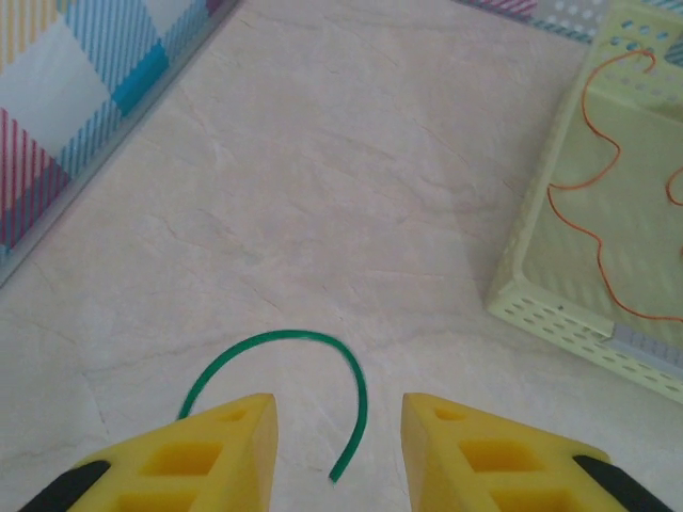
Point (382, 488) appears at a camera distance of 28 cm.
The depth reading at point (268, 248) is 34 cm.
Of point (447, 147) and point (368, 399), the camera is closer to point (368, 399).
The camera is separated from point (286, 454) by 28 cm.
